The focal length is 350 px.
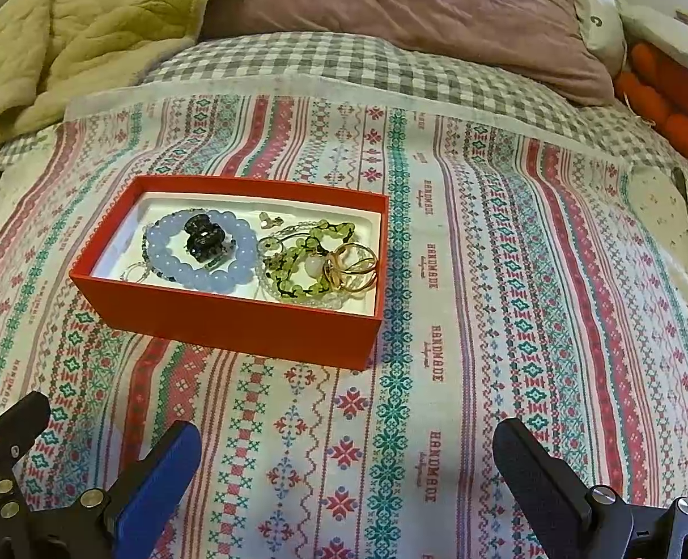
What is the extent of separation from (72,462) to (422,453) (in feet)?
0.693

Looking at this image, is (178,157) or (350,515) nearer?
(350,515)

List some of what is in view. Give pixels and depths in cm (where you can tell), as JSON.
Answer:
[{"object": "gingham sheet", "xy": [347, 66], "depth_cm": 37.6}, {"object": "rumpled tan blanket", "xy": [81, 20]}, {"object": "red jewelry box", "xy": [234, 321], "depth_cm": 17.0}, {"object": "patterned cloth", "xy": [461, 377], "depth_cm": 19.6}, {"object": "green bead bracelet", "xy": [298, 254]}, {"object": "small black hair clip", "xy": [203, 244], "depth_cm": 18.9}]

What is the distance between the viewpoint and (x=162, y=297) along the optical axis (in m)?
0.161

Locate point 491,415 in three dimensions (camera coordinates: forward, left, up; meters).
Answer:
(0.181, -0.087, -0.078)

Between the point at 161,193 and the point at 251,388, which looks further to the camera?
the point at 161,193

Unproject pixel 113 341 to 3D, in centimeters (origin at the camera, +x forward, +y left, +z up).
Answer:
(19.2, 15.3, -3.6)

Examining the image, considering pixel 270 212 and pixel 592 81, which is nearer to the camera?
pixel 270 212

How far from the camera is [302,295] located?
7.15 inches

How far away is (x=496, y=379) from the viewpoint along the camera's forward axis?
0.639ft

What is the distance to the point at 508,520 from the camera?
0.144 m

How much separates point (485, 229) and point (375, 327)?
16.3 centimetres

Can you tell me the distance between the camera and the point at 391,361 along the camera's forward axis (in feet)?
0.664

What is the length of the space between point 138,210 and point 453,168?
10.82 inches

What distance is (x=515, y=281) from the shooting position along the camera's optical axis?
0.245m

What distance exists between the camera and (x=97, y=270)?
17.6 cm

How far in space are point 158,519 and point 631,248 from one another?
16.91 inches

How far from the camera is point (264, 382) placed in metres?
0.188
